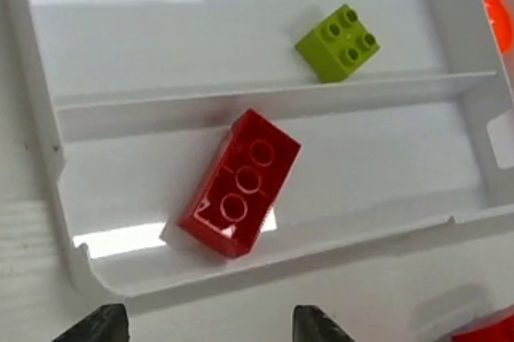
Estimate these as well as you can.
To stop the bright orange round lego @ column 501, row 20 from being pushed sideways into the small lime green brick @ column 341, row 44, which side of the bright orange round lego @ column 501, row 20 should a stopper go on, right or left, as the camera sees it? -> Left
Looking at the front of a transparency of this image, is the bright orange round lego @ column 501, row 20 on the right or left of the small lime green brick @ column 341, row 44? -> Right
